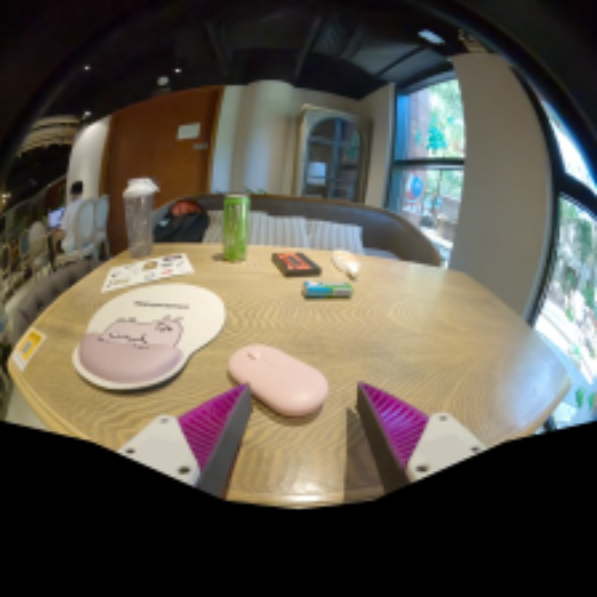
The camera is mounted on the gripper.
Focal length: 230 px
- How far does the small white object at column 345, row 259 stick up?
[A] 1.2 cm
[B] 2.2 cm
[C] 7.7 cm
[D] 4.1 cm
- B
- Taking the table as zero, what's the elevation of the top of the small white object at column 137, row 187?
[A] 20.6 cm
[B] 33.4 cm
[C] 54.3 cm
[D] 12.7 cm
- A
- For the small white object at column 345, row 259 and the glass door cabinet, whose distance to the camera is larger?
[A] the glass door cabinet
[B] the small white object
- A
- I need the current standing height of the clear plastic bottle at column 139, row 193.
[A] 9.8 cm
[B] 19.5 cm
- B
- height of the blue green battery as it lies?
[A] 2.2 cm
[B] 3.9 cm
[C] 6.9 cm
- A
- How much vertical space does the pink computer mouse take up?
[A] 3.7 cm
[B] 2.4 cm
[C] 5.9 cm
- B
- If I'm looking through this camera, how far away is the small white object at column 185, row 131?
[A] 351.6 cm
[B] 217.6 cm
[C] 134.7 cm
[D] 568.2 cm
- B
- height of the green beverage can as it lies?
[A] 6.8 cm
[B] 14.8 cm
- B
